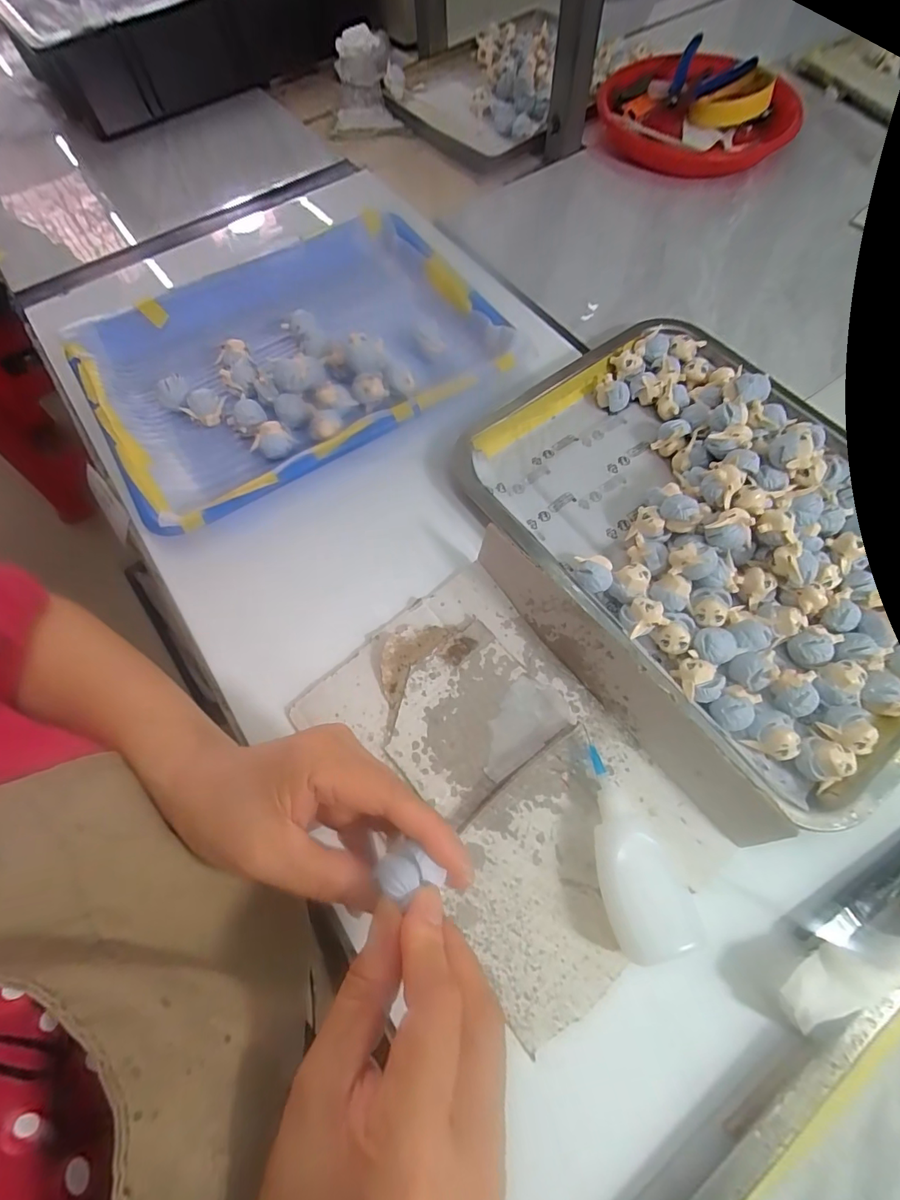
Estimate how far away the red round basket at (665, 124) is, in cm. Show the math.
Edges: (597, 115), (803, 115)
Real span ≈ 24.4 cm
Span in pixels = 803 − 597 = 206 px
Focal length ≈ 480 px
Distance = focal length × real span / span in pixels = 480 × 24.4 / 206 = 56.9 cm
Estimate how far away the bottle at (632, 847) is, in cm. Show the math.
Edges: (591, 744), (664, 963)
Real span ≈ 12.7 cm
Span in pixels = √((664 − 591)² + (963 − 744)²) = 231 px
Distance = focal length × real span / span in pixels = 480 × 12.7 / 231 = 26.4 cm
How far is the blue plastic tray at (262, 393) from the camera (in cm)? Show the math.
Edges: (120, 472), (490, 302)
Real span ≈ 35.4 cm
Span in pixels = √((490 − 120)² + (472 − 302)²) = 407 px
Distance = focal length × real span / span in pixels = 480 × 35.4 / 407 = 41.7 cm
